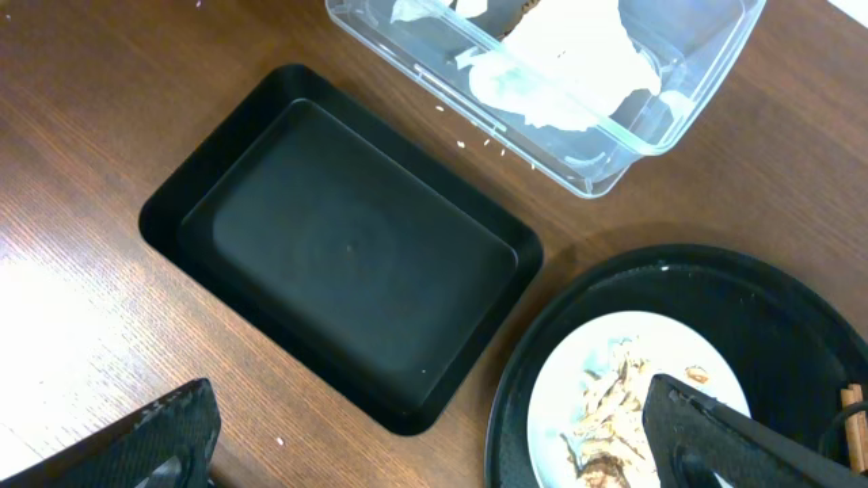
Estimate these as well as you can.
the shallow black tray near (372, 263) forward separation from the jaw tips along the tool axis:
0.258 m
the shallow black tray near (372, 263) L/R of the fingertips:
left
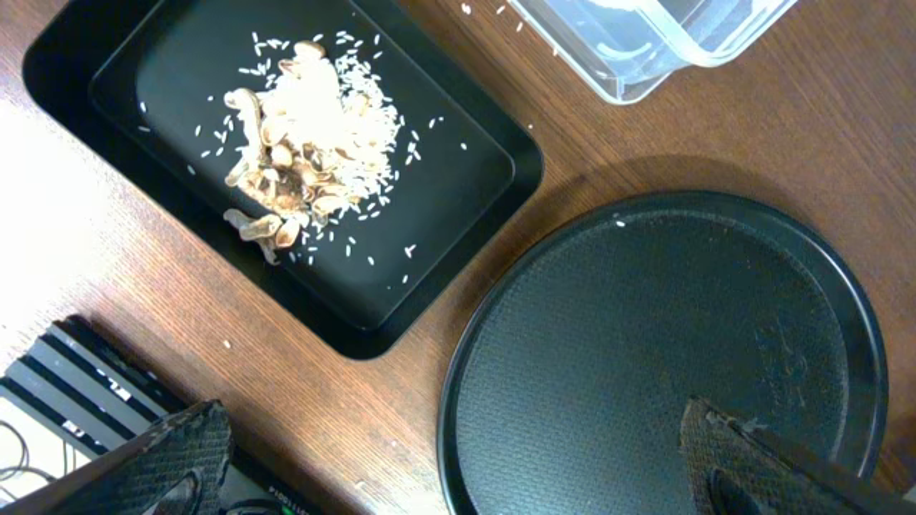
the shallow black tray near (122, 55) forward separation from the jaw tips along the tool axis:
0.259 m
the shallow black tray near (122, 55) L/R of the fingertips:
left
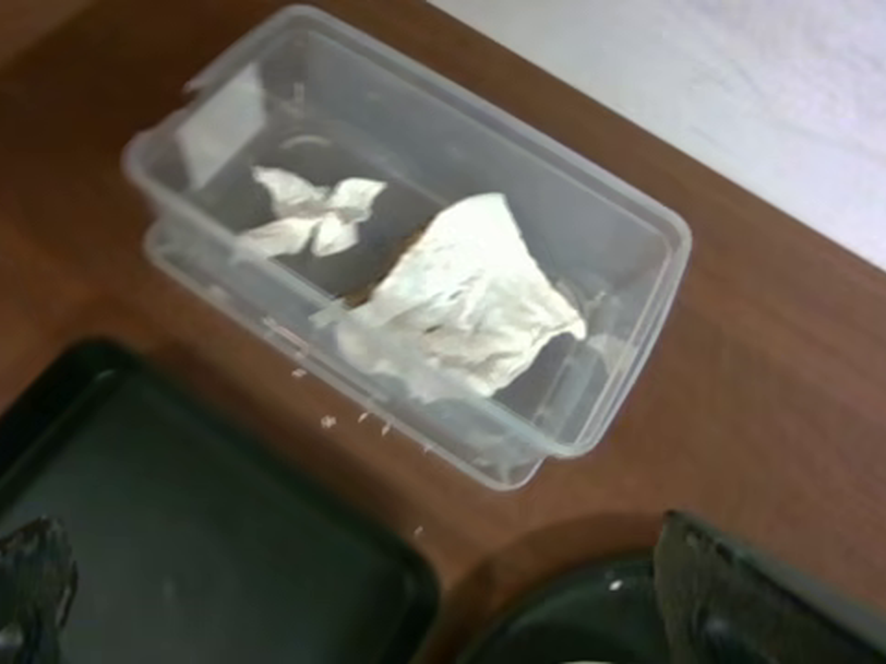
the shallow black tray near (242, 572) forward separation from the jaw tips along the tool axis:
0.192 m
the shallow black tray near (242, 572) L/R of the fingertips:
left
